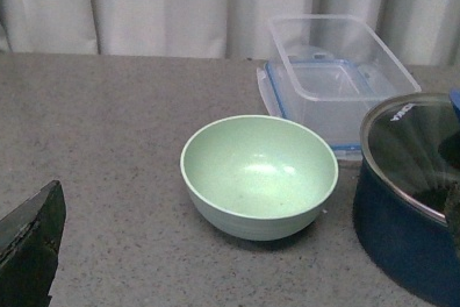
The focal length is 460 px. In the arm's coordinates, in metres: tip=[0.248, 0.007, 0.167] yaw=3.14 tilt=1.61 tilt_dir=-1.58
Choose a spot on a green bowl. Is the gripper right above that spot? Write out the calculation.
Green bowl: pixel (260, 173)
Where the gripper would land: below the image
Gap right in the image ~ 0.039 m
Gap up in the image ~ 0.283 m
Image right, in the arm's axes = (cos(yaw), sin(yaw)) = (cos(3.14), sin(3.14)) = (-1.000, 0.002)
Image up, in the arm's axes = (-sin(yaw), cos(yaw)) = (-0.002, -1.000)
Move = gap right * image right + gap up * image up = 0.039 * (-1.000, 0.002) + 0.283 * (-0.002, -1.000) = (-0.040, -0.283) m
Target = tip + move = (0.248, 0.007) + (-0.040, -0.283) = (0.208, -0.276) m
Distance to move = sqrt((-0.040)**2 + (-0.283)**2) = 0.286 m
Lined up (within 0.02 m)? 0.286 >= 0.02, so no
